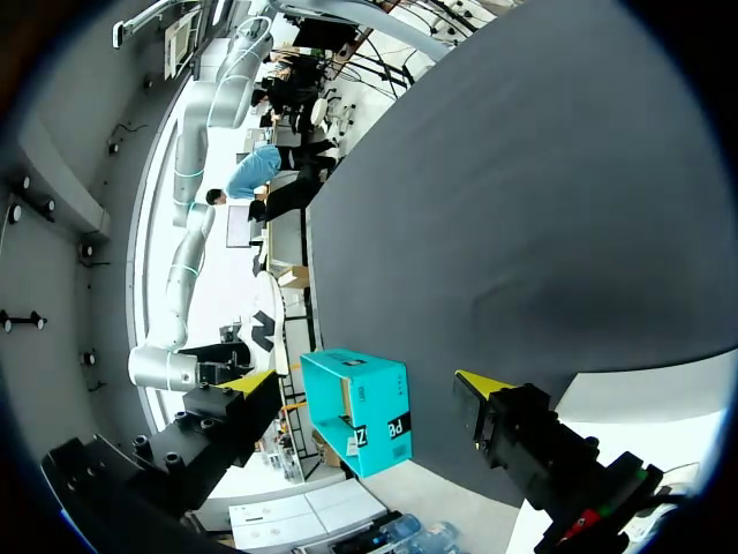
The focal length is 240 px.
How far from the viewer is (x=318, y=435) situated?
3.002m

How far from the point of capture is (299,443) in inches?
120.40

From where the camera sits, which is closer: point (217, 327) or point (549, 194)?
point (549, 194)

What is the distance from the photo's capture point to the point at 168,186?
2.457m

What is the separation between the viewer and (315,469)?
2.744 metres

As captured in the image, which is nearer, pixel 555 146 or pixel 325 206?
pixel 555 146

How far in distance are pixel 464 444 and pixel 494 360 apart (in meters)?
0.208

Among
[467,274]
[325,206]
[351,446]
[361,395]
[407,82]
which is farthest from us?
[407,82]

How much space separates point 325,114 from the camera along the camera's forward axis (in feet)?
7.691

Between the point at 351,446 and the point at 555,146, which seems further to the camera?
the point at 351,446

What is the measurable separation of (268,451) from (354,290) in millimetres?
3374

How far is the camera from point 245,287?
2.929m

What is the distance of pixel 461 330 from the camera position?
1.382 ft

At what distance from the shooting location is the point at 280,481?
2344 mm

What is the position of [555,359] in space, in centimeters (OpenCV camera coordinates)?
(27.2, 11.1, 26.1)

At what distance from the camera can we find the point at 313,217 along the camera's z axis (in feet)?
3.647

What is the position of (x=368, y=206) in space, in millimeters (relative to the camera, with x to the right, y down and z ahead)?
(4, -221, 680)

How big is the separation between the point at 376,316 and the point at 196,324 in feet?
9.468

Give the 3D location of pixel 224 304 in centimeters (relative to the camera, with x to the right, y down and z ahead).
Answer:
(-183.4, 27.4, 274.7)

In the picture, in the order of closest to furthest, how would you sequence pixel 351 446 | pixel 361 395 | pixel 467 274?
pixel 467 274
pixel 361 395
pixel 351 446

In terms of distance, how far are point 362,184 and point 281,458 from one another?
352.0cm

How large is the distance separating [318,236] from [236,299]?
7.775 ft

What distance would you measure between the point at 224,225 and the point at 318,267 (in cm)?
262.3
